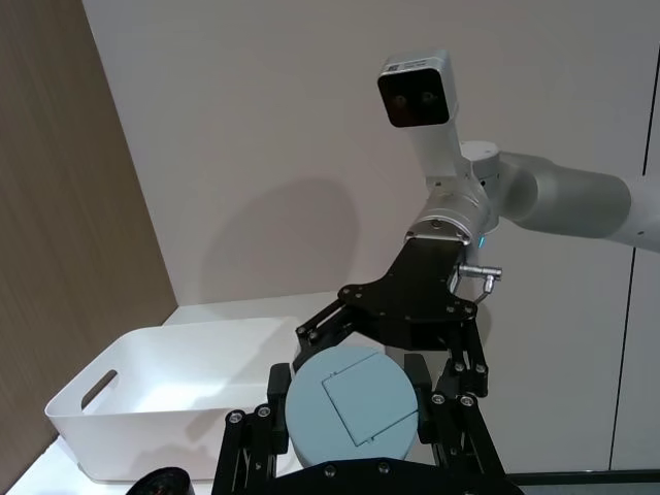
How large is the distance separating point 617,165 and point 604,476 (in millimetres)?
828

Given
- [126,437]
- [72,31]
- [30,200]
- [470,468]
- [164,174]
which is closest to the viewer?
[470,468]

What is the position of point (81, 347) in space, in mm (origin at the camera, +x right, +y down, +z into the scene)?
(-415, 174, 670)

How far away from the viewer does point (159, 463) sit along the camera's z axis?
481 millimetres

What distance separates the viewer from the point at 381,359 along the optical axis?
0.167 metres

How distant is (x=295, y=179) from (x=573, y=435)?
3.051ft

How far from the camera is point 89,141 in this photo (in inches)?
28.71

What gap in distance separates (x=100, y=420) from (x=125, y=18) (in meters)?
0.685

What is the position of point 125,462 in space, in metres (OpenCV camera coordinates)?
(-0.250, 0.267, 0.487)

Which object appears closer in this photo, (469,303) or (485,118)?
(469,303)

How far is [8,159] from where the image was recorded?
0.573 meters

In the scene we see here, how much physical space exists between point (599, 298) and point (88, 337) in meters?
1.009

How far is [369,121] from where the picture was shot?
30.27 inches

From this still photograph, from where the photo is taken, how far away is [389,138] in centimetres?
77.8

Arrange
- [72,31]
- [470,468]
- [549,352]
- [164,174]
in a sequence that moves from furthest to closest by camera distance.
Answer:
[549,352]
[164,174]
[72,31]
[470,468]

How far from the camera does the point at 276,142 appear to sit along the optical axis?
2.618 feet

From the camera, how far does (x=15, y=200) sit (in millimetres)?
578

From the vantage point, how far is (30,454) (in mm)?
558

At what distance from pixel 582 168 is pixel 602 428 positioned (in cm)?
66.5

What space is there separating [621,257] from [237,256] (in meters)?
0.807

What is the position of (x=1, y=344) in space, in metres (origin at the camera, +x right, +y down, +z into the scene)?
(-0.440, 0.137, 0.536)

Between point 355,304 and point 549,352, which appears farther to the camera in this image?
point 549,352
